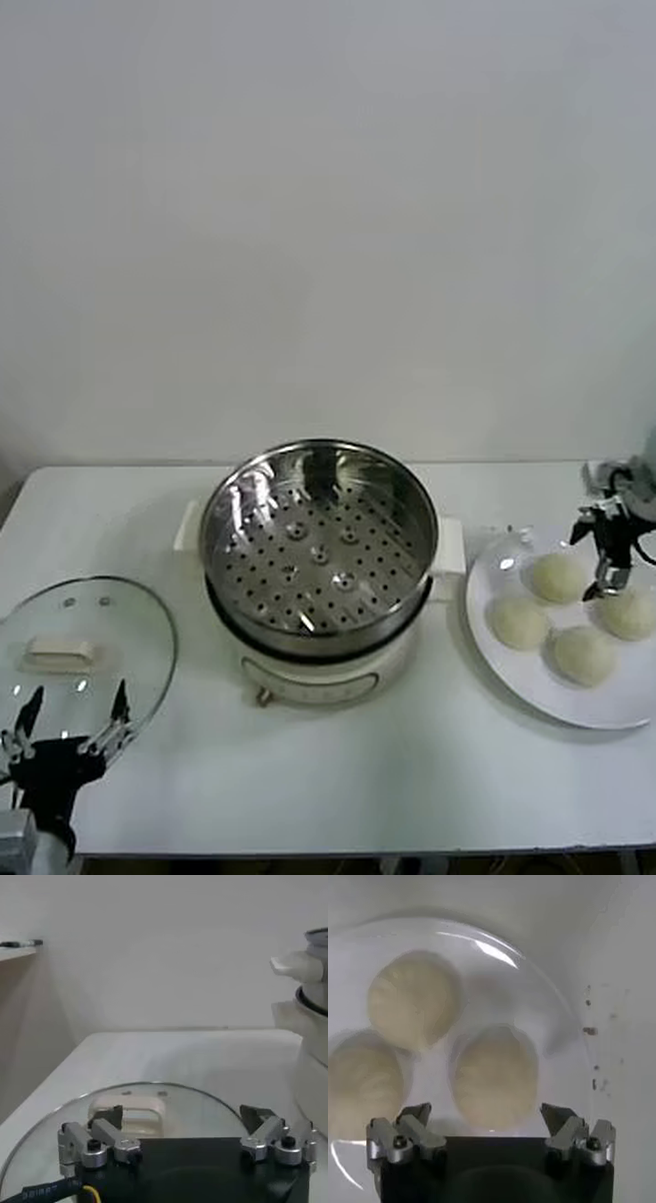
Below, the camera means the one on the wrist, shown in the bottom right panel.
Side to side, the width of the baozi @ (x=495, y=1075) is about 7.8 cm.
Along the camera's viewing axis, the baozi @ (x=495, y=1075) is 26.0 cm out.
